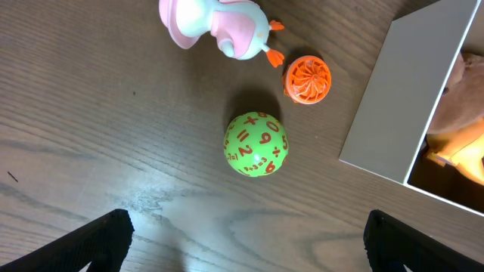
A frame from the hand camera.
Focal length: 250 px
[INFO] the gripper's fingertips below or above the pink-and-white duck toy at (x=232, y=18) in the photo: below
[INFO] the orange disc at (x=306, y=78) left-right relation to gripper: right
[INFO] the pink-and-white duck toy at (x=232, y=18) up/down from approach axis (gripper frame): up 7.1cm
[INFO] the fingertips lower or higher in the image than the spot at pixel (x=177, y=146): lower
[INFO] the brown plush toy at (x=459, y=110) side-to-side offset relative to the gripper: right 21.4cm
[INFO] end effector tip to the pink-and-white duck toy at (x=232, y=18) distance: 18.6cm
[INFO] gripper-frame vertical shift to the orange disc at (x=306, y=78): up 1.2cm
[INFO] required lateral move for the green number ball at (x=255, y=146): right
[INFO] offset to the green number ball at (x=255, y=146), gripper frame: right 1.2cm, down 3.3cm, forward 12.4cm
